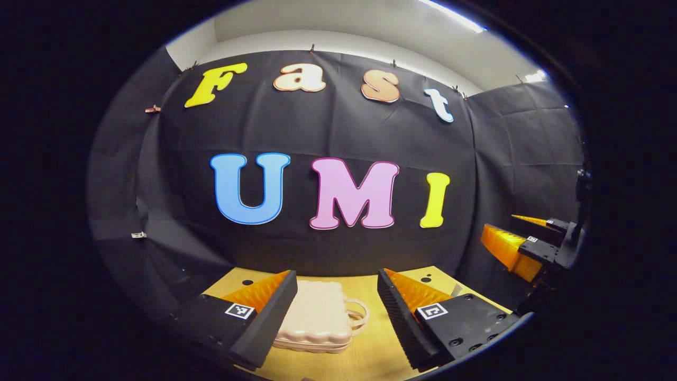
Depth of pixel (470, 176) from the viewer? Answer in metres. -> Estimated at 0.743 m.
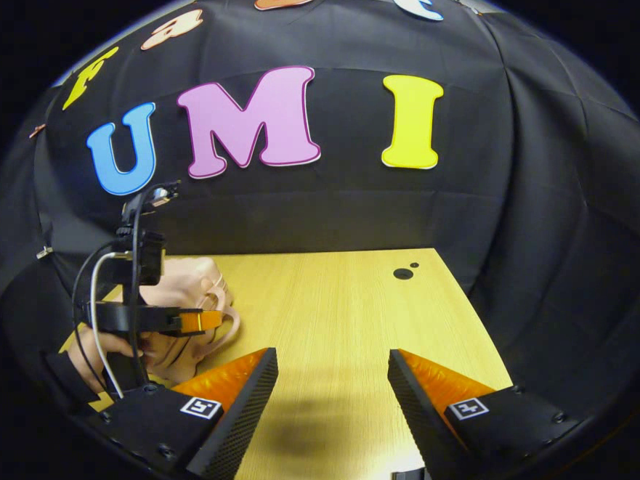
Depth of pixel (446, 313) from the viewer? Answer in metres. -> Estimated at 0.450 m.
